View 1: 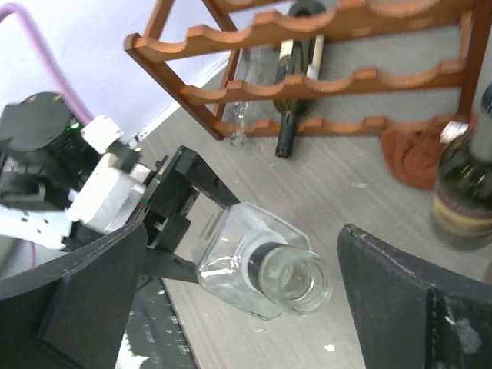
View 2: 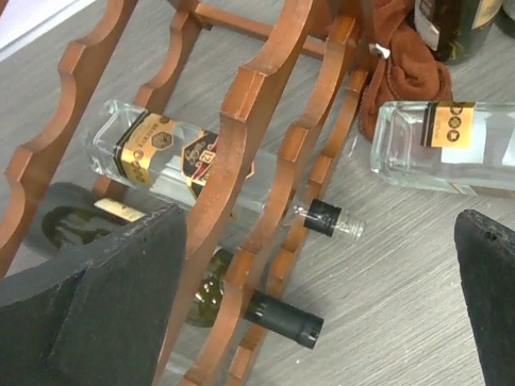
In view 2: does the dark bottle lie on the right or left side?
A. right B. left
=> B.
